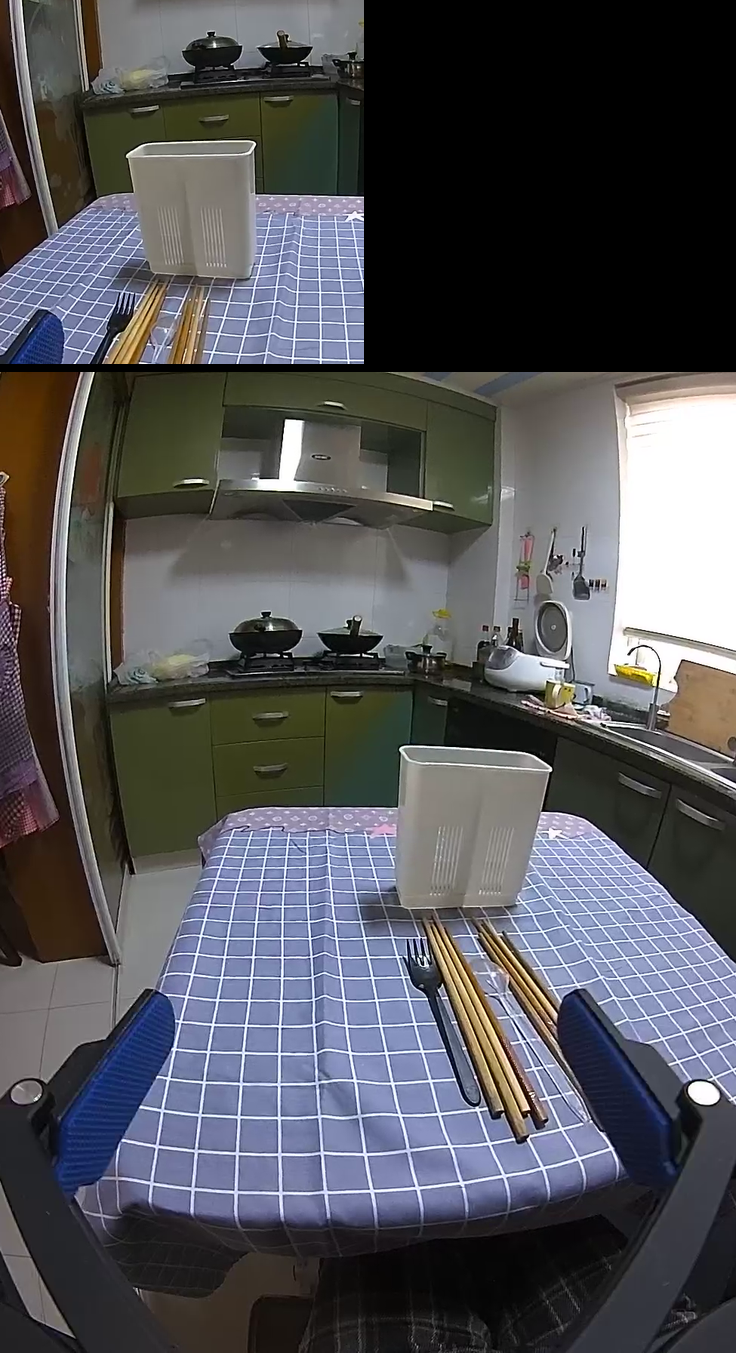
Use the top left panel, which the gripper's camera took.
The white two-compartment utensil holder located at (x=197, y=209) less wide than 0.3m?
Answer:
Yep.
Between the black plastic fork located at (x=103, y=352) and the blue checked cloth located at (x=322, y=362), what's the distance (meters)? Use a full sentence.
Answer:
Taking depth into account, the black plastic fork located at (x=103, y=352) and the blue checked cloth located at (x=322, y=362) are 0.214m apart.
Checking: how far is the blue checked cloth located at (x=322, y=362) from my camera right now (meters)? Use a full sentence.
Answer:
The blue checked cloth located at (x=322, y=362) appears at a camera distance of 0.342m.
